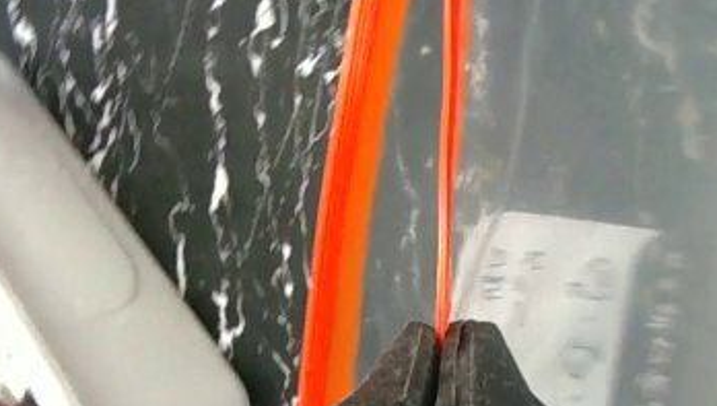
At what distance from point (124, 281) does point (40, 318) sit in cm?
8.3

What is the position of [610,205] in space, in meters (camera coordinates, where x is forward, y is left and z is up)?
(0.410, -0.119, -0.001)

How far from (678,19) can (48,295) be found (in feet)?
1.123

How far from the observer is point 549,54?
434 mm

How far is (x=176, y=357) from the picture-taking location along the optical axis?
522 mm

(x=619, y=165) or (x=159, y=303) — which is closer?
(x=619, y=165)

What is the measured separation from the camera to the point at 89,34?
66.1 cm

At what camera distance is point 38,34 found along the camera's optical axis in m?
0.697

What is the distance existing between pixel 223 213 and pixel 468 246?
181mm

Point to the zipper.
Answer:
(390,40)

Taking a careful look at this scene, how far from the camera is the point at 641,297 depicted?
0.398 meters

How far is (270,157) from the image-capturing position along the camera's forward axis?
54.9cm

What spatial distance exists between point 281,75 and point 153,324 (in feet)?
0.534

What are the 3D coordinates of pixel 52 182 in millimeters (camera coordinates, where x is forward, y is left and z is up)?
(585, 185, 12)

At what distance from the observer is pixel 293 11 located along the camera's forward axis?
0.542 m

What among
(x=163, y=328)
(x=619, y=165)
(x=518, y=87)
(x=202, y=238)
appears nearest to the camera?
(x=619, y=165)

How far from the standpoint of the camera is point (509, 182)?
444mm

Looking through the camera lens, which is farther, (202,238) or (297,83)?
(202,238)
